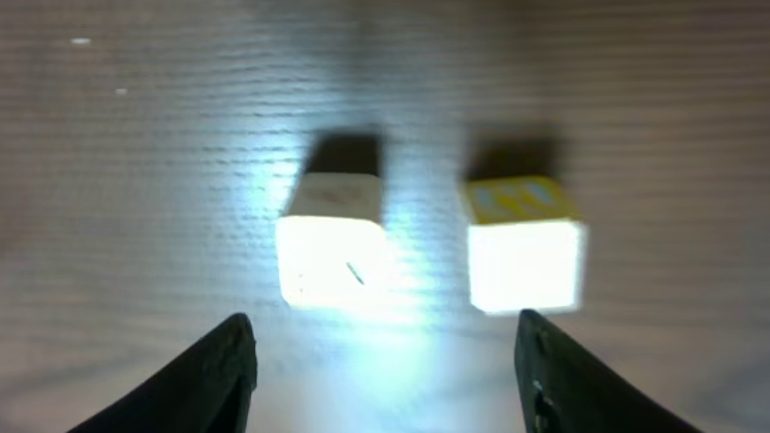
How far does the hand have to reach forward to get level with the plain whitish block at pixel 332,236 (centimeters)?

~4.0 centimeters

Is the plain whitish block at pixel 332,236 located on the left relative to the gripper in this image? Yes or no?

Yes

